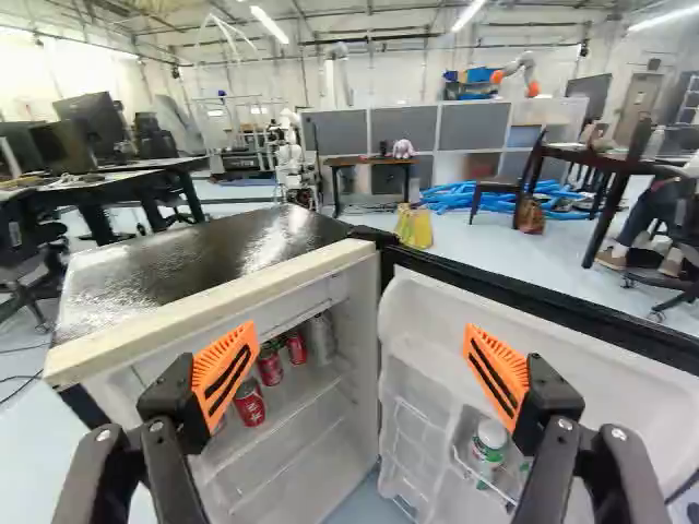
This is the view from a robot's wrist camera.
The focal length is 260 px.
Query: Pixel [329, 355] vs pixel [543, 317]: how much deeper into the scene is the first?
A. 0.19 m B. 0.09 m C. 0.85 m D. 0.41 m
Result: D. 0.41 m
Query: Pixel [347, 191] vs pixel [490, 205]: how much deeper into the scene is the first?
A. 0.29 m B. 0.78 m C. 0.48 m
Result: C. 0.48 m
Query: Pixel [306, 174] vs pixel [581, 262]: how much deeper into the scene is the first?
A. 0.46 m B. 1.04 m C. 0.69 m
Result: B. 1.04 m
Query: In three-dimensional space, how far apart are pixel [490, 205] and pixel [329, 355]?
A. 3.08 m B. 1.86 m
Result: A. 3.08 m
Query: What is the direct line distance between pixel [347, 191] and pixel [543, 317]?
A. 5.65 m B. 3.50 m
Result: B. 3.50 m
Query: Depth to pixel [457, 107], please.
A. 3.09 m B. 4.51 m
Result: A. 3.09 m
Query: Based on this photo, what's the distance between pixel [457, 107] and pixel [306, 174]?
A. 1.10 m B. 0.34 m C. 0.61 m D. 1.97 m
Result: D. 1.97 m
